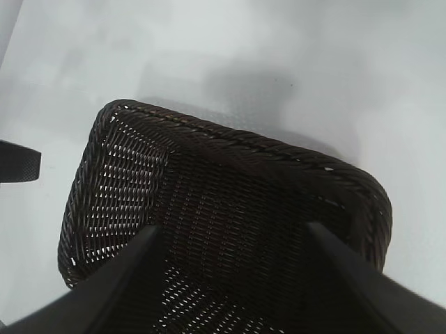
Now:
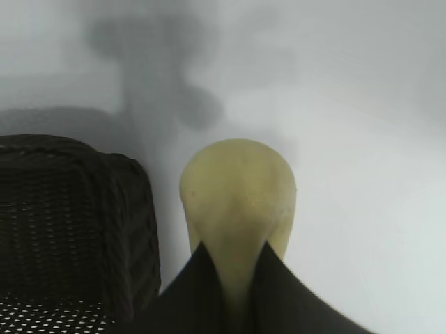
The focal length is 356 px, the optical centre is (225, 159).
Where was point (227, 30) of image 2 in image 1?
out of view
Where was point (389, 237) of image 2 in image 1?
out of view
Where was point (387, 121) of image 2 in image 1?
out of view
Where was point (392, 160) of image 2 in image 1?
out of view
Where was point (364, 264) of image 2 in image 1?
out of view
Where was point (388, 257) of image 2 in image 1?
out of view
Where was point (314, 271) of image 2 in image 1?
out of view
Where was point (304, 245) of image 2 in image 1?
out of view
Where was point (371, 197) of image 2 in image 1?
out of view
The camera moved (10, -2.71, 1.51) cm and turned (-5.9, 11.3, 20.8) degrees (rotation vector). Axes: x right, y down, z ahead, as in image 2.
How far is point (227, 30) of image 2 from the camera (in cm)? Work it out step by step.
Same point in image 1: out of view, so can't triangulate
Estimated depth ≈ 28.2 cm
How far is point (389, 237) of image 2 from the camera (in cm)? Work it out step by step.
Same point in image 1: out of view, so can't triangulate
Estimated depth ≈ 25.4 cm
